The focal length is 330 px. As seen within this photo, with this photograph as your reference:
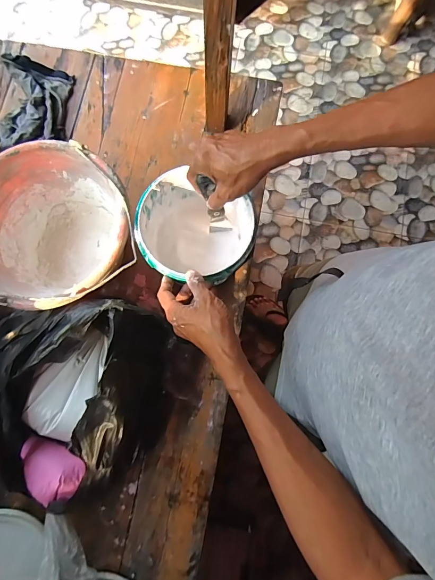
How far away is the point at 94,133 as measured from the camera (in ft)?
2.143

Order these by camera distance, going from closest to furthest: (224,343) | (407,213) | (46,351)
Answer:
1. (224,343)
2. (46,351)
3. (407,213)

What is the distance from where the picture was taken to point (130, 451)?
1.753 feet

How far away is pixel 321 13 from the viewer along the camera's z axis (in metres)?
1.622

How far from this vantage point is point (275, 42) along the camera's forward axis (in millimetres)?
1570

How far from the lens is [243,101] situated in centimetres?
66.5

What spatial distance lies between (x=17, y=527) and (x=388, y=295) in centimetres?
63.0

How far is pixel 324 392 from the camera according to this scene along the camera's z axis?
0.332 m

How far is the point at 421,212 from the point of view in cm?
146.9

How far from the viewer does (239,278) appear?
2.004 feet

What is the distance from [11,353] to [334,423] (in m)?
0.442

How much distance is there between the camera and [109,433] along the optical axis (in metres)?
0.462

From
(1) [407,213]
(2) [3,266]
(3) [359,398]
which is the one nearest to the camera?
(3) [359,398]

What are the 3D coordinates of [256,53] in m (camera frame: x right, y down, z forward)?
(0.177, -1.123, 1.551)

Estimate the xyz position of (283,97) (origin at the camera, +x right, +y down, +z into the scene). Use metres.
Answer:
(0.298, -0.888, 1.521)

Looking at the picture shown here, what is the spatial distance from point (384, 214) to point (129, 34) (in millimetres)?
1471

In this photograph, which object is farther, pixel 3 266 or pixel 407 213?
pixel 407 213

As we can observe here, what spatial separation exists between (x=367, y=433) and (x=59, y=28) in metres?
2.206

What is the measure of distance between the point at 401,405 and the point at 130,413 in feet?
1.422

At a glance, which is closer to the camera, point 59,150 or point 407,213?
point 59,150

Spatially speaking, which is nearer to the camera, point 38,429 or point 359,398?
point 359,398

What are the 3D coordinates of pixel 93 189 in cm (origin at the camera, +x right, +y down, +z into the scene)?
(-21.2, -17.3, 55.2)

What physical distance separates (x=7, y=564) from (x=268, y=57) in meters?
1.930
